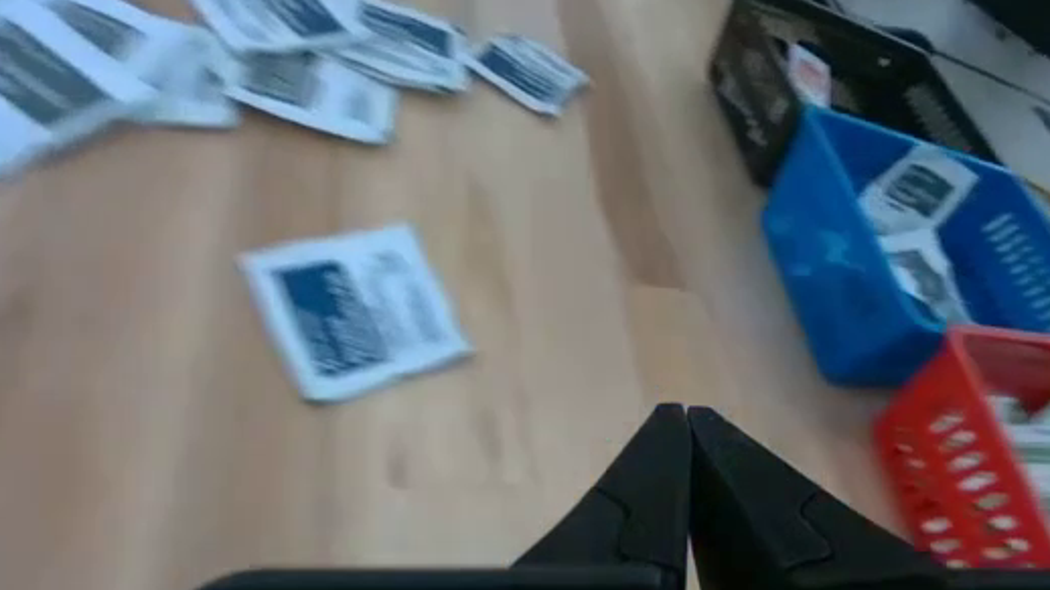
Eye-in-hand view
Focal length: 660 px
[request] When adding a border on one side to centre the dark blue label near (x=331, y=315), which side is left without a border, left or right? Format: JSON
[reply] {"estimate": "right"}
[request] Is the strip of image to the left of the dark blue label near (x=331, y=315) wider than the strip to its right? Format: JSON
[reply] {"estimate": "no"}
